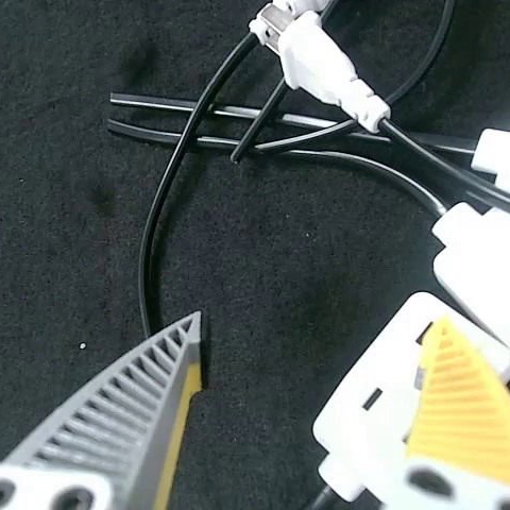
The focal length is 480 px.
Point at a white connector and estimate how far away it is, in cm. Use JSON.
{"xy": [317, 68], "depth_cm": 15.1}
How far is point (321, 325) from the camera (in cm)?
15.9
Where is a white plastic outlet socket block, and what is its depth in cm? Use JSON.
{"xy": [363, 424], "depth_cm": 13.3}
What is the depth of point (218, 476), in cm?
16.3
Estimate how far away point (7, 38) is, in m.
0.23
